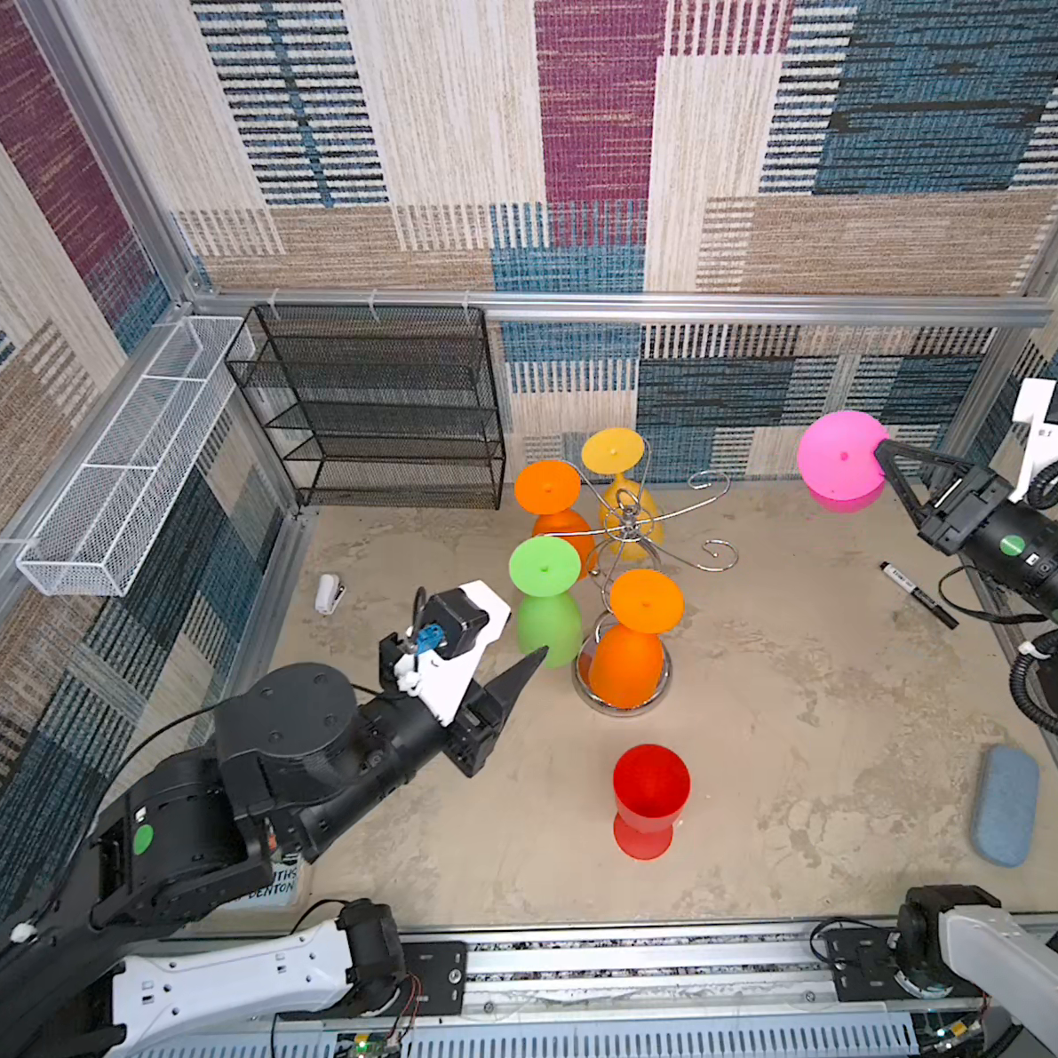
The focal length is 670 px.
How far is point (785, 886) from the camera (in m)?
0.812
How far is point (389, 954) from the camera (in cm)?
65.5
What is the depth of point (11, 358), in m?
0.670
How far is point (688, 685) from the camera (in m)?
0.980
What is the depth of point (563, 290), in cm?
97.8
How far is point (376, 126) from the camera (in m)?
0.796
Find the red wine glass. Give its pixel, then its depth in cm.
(652, 783), 76.0 cm
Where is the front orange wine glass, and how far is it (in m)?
(626, 668), 0.730 m
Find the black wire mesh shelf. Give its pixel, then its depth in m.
(366, 406), 1.126 m
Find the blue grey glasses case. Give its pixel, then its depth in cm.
(1006, 799), 84.4 cm
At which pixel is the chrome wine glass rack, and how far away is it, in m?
(648, 707), 0.960 m
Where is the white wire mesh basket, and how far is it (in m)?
(100, 530), 0.720 m
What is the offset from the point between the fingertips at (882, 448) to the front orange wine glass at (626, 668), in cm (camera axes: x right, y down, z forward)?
-20.6, 21.3, 16.5
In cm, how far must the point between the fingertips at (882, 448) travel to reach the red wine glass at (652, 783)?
43.5
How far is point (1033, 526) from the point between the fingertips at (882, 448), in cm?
12.7
